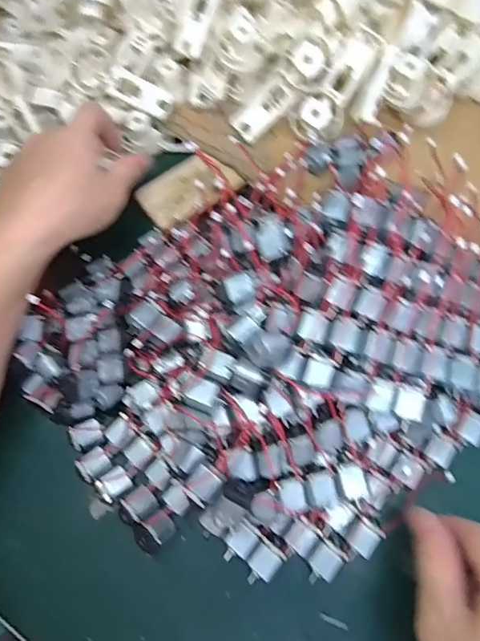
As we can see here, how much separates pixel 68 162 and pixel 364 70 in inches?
9.51

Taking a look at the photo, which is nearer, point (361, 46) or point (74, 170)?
point (74, 170)

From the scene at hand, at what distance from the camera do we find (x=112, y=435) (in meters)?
0.323

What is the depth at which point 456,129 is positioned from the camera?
410 millimetres

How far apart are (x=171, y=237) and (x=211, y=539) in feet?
0.739

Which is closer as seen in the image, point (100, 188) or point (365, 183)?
point (100, 188)

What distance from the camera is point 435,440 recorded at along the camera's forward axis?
0.314m

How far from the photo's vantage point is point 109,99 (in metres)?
0.414

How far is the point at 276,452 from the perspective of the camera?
0.949ft

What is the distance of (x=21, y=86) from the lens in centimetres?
40.1

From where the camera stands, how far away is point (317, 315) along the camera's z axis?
0.290m

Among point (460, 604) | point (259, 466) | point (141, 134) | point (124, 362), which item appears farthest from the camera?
point (141, 134)

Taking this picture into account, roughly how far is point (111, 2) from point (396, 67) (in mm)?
251

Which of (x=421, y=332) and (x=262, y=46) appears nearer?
(x=421, y=332)

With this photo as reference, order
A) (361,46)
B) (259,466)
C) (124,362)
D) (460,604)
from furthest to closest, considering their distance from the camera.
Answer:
(361,46) → (124,362) → (259,466) → (460,604)

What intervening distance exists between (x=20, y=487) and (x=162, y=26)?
38.3cm

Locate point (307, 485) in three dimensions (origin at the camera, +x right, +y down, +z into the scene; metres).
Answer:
(0.042, 0.102, 0.291)

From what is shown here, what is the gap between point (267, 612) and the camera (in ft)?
0.986

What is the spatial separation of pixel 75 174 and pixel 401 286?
0.730 ft

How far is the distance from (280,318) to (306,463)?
92 mm

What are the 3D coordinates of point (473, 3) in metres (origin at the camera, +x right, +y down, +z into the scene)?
(0.184, -0.250, 0.365)

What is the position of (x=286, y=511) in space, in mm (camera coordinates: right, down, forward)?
(29, 117, 290)

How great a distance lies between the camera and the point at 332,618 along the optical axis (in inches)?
11.47
